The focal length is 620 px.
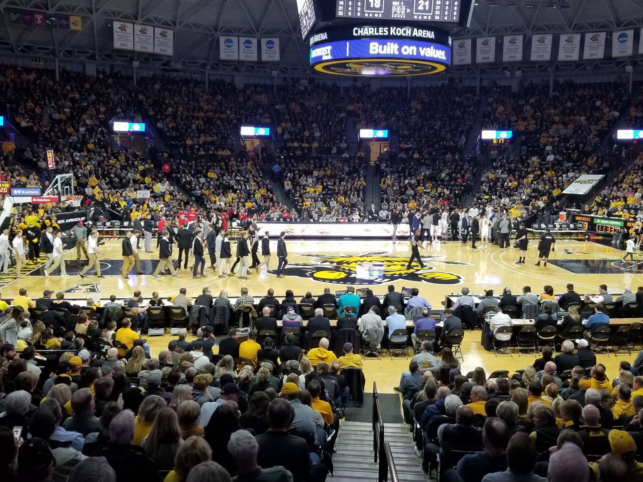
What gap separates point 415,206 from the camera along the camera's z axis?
39761 mm

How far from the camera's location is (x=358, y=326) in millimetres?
14541

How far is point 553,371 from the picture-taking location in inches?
361

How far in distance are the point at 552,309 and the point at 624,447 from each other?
10671 millimetres

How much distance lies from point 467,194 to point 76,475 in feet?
134

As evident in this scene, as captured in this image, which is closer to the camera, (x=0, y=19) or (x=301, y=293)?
(x=301, y=293)

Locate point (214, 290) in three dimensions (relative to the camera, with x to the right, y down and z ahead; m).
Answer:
(-3.56, 1.66, 20.83)

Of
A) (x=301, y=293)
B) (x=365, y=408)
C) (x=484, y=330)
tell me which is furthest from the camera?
(x=301, y=293)

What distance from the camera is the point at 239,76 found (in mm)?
49944

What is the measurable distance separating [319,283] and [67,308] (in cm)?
924

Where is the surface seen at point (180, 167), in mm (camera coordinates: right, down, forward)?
(-9648, -5050, 42737)

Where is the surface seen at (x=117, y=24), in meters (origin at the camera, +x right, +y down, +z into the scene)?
(-12.23, -13.02, 37.45)

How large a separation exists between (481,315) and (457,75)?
36.8 m

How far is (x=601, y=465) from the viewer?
14.9ft

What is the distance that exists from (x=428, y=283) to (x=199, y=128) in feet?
95.1

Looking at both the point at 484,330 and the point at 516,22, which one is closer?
the point at 484,330

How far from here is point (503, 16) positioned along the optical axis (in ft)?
136

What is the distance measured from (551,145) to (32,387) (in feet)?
139

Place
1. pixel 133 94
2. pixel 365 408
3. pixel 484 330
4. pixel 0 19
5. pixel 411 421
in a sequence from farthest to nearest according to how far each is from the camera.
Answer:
pixel 133 94
pixel 0 19
pixel 484 330
pixel 365 408
pixel 411 421

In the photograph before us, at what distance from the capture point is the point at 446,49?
21152 mm

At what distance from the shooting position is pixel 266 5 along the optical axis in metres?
41.6

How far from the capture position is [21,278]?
22372mm
